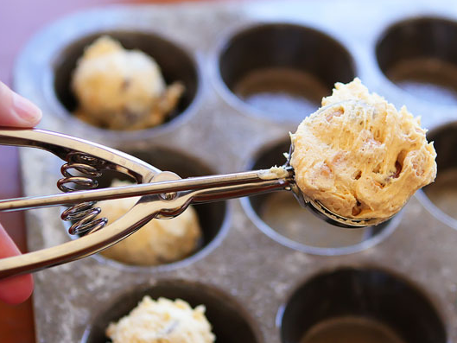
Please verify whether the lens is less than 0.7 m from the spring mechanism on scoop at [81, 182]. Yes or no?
yes
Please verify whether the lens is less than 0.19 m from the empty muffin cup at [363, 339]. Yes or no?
no
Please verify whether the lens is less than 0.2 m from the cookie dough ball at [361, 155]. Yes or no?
no
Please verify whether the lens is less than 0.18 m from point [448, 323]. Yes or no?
no
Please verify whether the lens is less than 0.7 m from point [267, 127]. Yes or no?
yes
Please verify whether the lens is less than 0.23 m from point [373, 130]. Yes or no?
no
